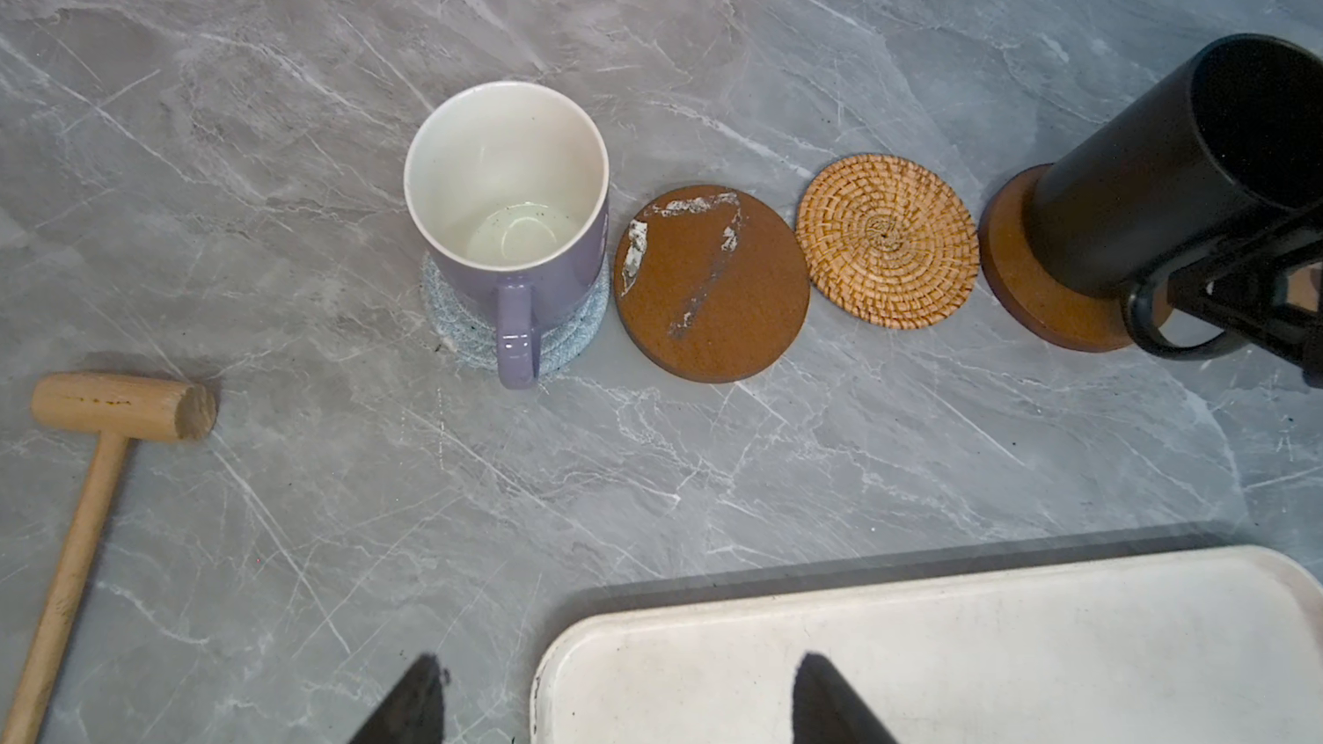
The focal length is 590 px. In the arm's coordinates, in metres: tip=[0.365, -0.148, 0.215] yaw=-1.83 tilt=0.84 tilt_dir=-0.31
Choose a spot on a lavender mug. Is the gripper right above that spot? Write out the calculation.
Lavender mug: at (504, 178)
Spot straight below the gripper: (602, 628)
Error right in the picture ≈ -0.055 m
Error up in the picture ≈ 0.206 m
Picture right, in the arm's axes = (cos(yaw), sin(yaw)) = (cos(-1.83), sin(-1.83)) = (-0.256, -0.967)
Picture up, in the arm's axes = (-sin(yaw), cos(yaw)) = (0.967, -0.256)
Move = error right × picture right + error up × picture up = -0.055 × (-0.256, -0.967) + 0.206 × (0.967, -0.256) = (0.213, 0.000) m
Goal = tip + move = (0.365, -0.148) + (0.213, 0.000) = (0.578, -0.148) m
Distance to move = √(0.213² + 0.000²) = 0.213 m
Lined up (within 0.02 m)? 0.213 ≥ 0.02, so no
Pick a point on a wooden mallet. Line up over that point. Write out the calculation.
Wooden mallet: at (111, 405)
Spot straight below the gripper: (602, 628)
Error right in the picture ≈ -0.234 m
Error up in the picture ≈ 0.092 m
Picture right, in the arm's axes = (cos(yaw), sin(yaw)) = (cos(-1.83), sin(-1.83)) = (-0.256, -0.967)
Picture up, in the arm's axes = (-sin(yaw), cos(yaw)) = (0.967, -0.256)
Move = error right × picture right + error up × picture up = -0.234 × (-0.256, -0.967) + 0.092 × (0.967, -0.256) = (0.149, 0.203) m
Goal = tip + move = (0.365, -0.148) + (0.149, 0.203) = (0.514, 0.055) m
Distance to move = √(0.149² + 0.203²) = 0.252 m
Already lined up (within 0.02 m)? 0.252 ≥ 0.02, so no
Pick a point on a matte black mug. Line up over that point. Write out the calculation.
Matte black mug: at (1237, 142)
Spot straight below the gripper: (602, 628)
Error right in the picture ≈ 0.307 m
Error up in the picture ≈ 0.205 m
Picture right, in the arm's axes = (cos(yaw), sin(yaw)) = (cos(-1.83), sin(-1.83)) = (-0.256, -0.967)
Picture up, in the arm's axes = (-sin(yaw), cos(yaw)) = (0.967, -0.256)
Move = error right × picture right + error up × picture up = 0.307 × (-0.256, -0.967) + 0.205 × (0.967, -0.256) = (0.120, -0.349) m
Goal = tip + move = (0.365, -0.148) + (0.120, -0.349) = (0.485, -0.497) m
Distance to move = √(0.120² + (-0.349)²) = 0.369 m
Already lined up (within 0.02 m)? 0.369 ≥ 0.02, so no
